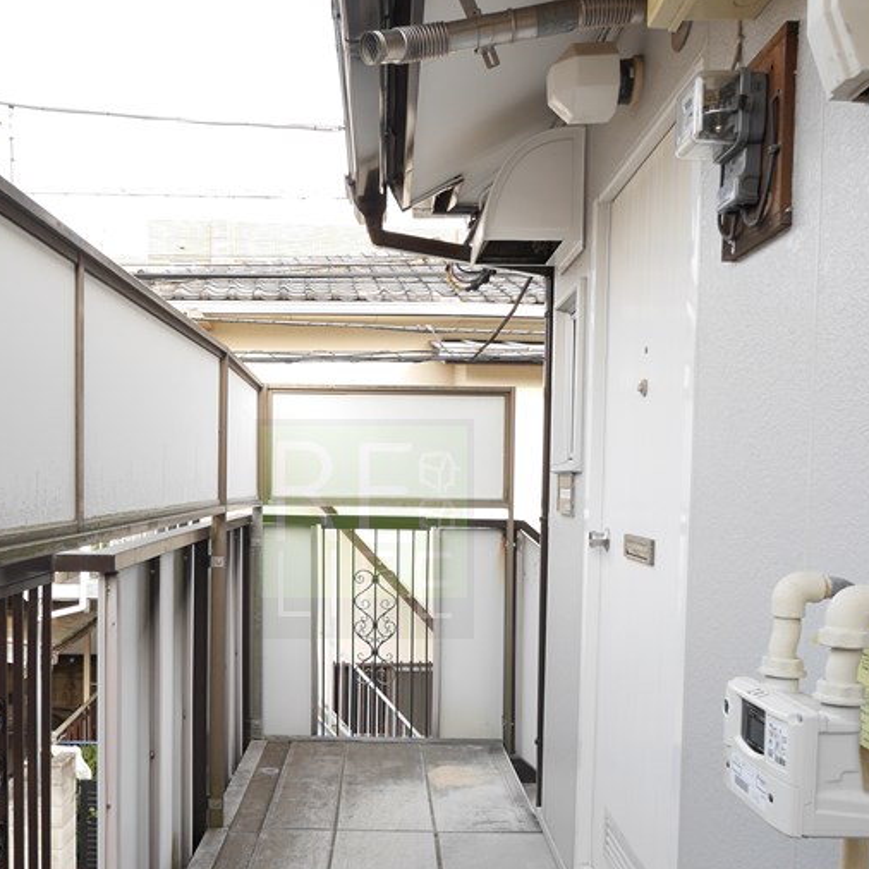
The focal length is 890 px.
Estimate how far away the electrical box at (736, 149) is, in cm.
133.8
